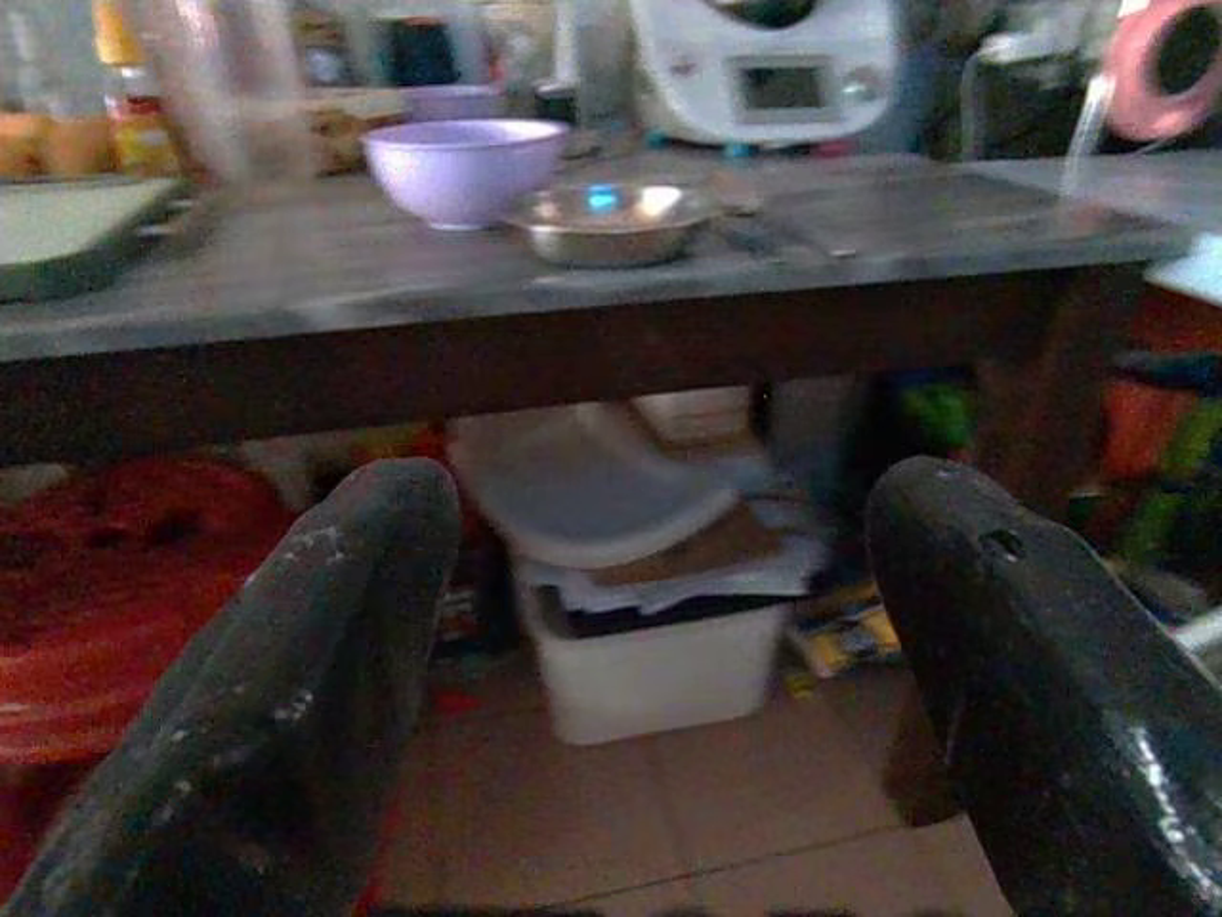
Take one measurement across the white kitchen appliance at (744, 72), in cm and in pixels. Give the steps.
Actual size ≈ 28.0 cm
Edge pixels: (636, 72), (896, 72)
Size in the image = 896 − 636 = 260 px
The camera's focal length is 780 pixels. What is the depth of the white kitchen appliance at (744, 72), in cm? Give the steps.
Depth = focal length × actual size ÷ size in the image = 780 × 28.0 ÷ 260 = 84.0 cm
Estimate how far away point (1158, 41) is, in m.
0.759
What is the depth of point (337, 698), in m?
0.064
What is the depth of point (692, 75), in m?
0.792
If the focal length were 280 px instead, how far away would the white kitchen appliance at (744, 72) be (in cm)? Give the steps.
Depth = focal length × actual size ÷ size in the image = 280 × 28.0 ÷ 260 = 30.2 cm
